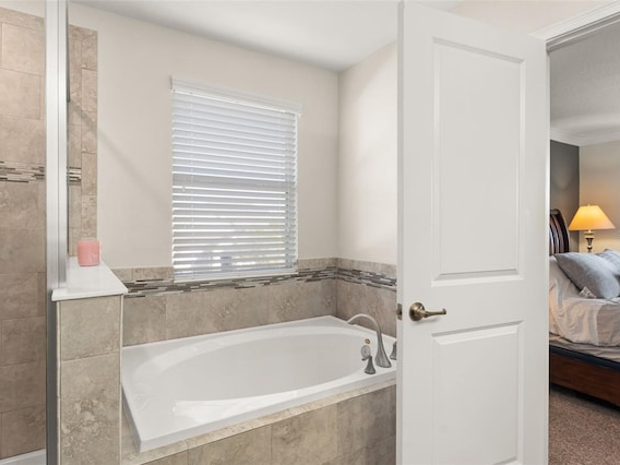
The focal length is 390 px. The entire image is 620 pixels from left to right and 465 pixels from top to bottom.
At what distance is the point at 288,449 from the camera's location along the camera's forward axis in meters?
1.58

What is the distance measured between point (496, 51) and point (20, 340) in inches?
91.8

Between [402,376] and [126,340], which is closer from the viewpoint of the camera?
[402,376]

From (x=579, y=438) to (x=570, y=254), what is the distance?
1.53 m

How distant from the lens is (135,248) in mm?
2451

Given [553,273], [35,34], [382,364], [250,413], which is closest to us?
[35,34]

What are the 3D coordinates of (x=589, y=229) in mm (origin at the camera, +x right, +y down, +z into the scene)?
(3218, -31, 4553)

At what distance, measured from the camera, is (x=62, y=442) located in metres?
1.16

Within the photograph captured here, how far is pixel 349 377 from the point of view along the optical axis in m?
1.89

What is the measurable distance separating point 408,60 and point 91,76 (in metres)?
1.87

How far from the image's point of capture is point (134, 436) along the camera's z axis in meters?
1.42

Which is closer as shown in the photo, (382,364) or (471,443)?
(471,443)

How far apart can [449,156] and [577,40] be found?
865 millimetres

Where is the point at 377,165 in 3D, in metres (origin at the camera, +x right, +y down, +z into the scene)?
(0.49, -0.49, 2.88)

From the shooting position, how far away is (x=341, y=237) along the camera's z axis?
3.25 meters

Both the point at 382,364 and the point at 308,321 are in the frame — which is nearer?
the point at 382,364

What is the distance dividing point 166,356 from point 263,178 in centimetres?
138

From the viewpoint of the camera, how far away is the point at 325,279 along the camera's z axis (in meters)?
3.21

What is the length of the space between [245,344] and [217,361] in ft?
0.69

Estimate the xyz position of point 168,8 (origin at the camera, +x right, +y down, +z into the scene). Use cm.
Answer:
(-83, -132, 231)

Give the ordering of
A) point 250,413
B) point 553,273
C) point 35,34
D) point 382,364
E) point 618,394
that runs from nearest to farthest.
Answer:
point 35,34, point 250,413, point 382,364, point 618,394, point 553,273

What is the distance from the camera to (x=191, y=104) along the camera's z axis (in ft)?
8.66

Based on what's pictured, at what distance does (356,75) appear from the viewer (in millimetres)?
3074
